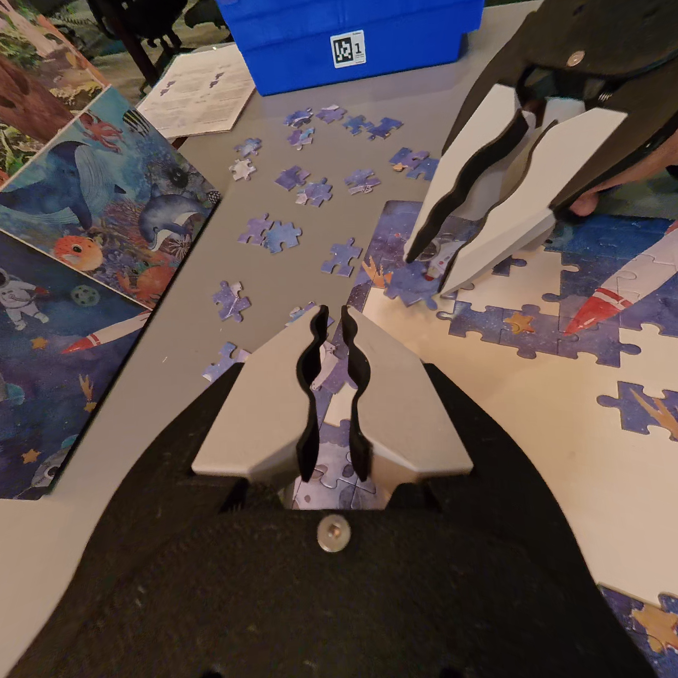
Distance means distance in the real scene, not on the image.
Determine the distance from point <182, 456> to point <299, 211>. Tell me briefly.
Around 26 centimeters, point to point.
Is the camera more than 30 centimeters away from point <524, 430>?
Nope.
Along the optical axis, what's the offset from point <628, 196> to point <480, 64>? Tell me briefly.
The gap is 12 centimeters.
